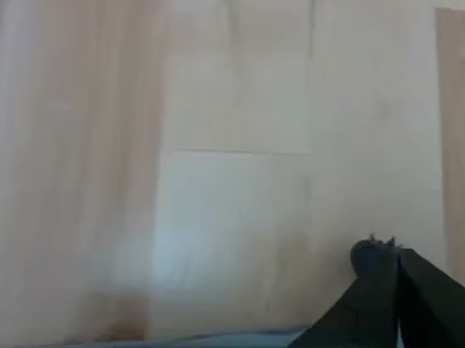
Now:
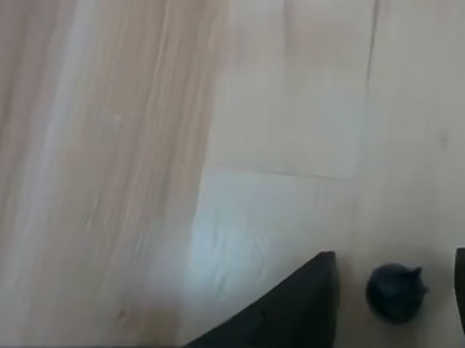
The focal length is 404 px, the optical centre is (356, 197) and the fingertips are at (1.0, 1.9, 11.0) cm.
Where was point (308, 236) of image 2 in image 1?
[269, 212]
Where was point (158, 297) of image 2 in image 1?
[127, 284]
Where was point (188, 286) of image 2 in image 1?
[156, 271]
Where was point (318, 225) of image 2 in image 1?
[278, 200]
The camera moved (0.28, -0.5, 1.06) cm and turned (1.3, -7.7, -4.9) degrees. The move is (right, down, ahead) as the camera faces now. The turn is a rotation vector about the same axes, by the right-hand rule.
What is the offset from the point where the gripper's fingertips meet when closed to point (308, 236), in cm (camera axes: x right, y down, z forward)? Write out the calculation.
In image 1: (269, 212)
Lens distortion: small
Without the rotation = (269, 212) rotated by (-1.3, 7.7, 4.9) degrees = (323, 216)
Disparity in y = 216 - 236 = -20 px
Pixels from centre = 216 - 197 = 19 px
Depth = (focal length × move down - pixels from centre × move ahead) / disparity = (404 × (-0.5) - 19 × 1.06) / (-20) = (-202 - 20.14) / (-20) = -222.14 / (-20) = 11.1 cm
Right of the camera = (x - centre x) × depth / focal length = (308 - 356) × 11.1 / 404 = -1.3 cm
Down from the camera = (y - centre y) × depth / focal length = (236 - 197) × 11.1 / 404 = 1.1 cm
Offset = (right, down, depth) - fingertips = (-1.3, 1.1, 11.1) - (1.0, 1.9, 11.0) = (-2.3, -0.8, 0.1) cm
Between the fingers? maybe
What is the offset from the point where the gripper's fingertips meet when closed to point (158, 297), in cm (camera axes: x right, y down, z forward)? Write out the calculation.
In image 1: (127, 284)
Lens distortion: small
Without the rotation = (127, 284) rotated by (-1.3, 7.7, 4.9) degrees = (187, 271)
Disparity in x = 187 - 158 = 29 px
Pixels from centre = 187 - 356 = -169 px
Depth = (focal length × move right - pixels from centre × move ahead) / disparity = (404 × 0.28 - (-169) × 1.06) / 29 = (113.12 - (-179.14)) / 29 = 292.26 / 29 = 10.1 cm
Right of the camera = (x - centre x) × depth / focal length = (158 - 356) × 10.1 / 404 = -5.0 cm
Down from the camera = (y - centre y) × depth / focal length = (297 - 197) × 10.1 / 404 = 2.5 cm
Offset = (right, down, depth) - fingertips = (-5.0, 2.5, 10.1) - (1.0, 1.9, 11.0) = (-6.0, 0.6, -0.9) cm
Between the fingers? no
